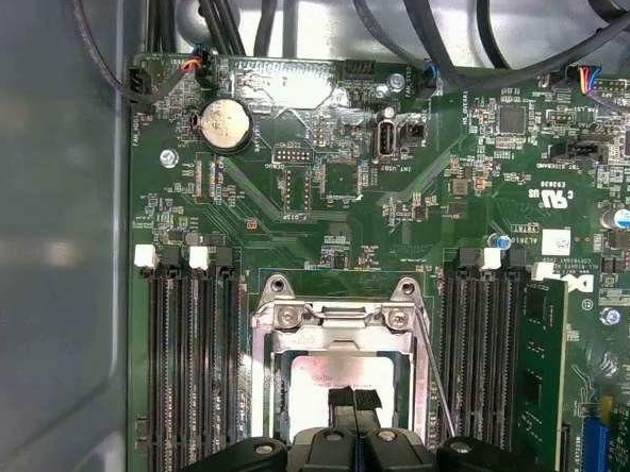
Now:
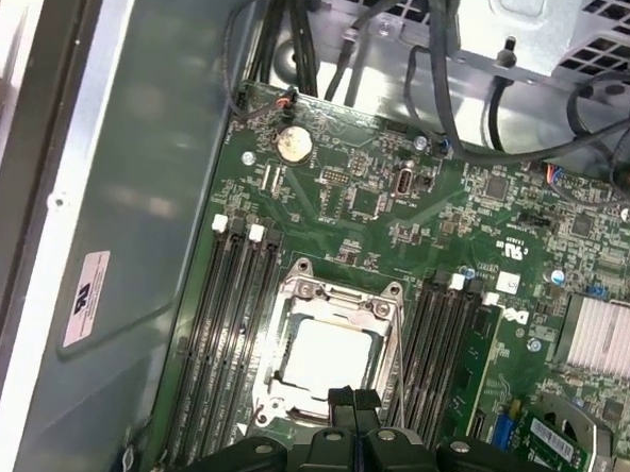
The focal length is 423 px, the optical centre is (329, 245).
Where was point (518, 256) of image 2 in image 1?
[562, 204]
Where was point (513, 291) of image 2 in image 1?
[566, 252]
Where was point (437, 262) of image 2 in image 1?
[456, 237]
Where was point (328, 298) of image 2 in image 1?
[321, 321]
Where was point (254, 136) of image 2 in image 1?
[171, 127]
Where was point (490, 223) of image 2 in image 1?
[514, 169]
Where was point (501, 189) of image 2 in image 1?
[519, 120]
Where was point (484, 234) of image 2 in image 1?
[510, 185]
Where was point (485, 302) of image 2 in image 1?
[536, 277]
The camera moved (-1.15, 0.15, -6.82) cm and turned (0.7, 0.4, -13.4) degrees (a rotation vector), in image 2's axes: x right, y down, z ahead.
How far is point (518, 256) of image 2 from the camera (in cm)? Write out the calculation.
Same point in image 1: (562, 204)
Lens distortion: small
Corrected for the turn = (562, 204) rotated by (-0.7, -0.4, 13.4) degrees = (561, 264)
Shift in x = 561 - 518 = 43 px
Pixels from centre = 561 - 329 = 232 px
Depth = (focal length · move right - pixels from centre · move ahead) / shift = (423 · (-1.15) - 232 · (-6.82)) / 43 = (-486.45 - (-1582.24)) / 43 = 1095.79 / 43 = 25.5 cm
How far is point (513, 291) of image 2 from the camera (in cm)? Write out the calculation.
Same point in image 1: (566, 252)
Lens distortion: small
Corrected for the turn = (566, 252) rotated by (-0.7, -0.4, 13.4) degrees = (554, 311)
Shift in x = 554 - 513 = 41 px
Pixels from centre = 554 - 329 = 225 px
Depth = (focal length · move right - pixels from centre · move ahead) / shift = (423 · (-1.15) - 225 · (-6.82)) / 41 = (-486.45 - (-1534.5)) / 41 = 1048.05 / 41 = 25.6 cm
